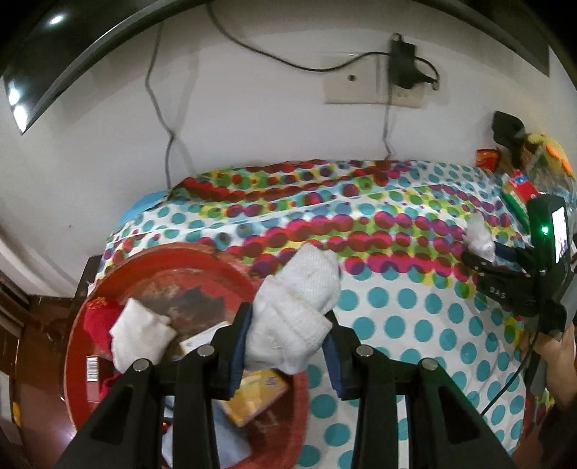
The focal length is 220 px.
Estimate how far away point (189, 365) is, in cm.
6.3
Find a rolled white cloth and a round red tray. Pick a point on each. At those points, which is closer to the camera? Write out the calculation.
Rolled white cloth: at (296, 310), depth ≈ 9.4 cm
Round red tray: at (152, 263), depth ≈ 26.3 cm
Comparison: 9.4 < 26.3
Closer to the camera: rolled white cloth
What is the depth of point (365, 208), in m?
0.297
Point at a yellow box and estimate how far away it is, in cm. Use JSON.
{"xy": [255, 397], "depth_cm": 14.0}
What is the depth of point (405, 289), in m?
0.217
